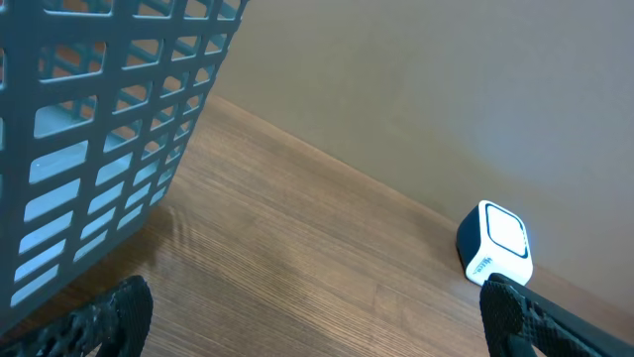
<question>Determine the lateral and vertical displacement of the end effector required to align it with the basket at pixel x=111, y=62 in the tool frame. Answer in cm. Reply in plain English.</question>
<answer>8.3 centimeters left and 5.8 centimeters up to line up with the basket at pixel x=111, y=62.</answer>
<question>Would the gripper still be short of the basket at pixel x=111, y=62 after advancing 4 centimeters in the direction it points?</question>
<answer>Yes</answer>
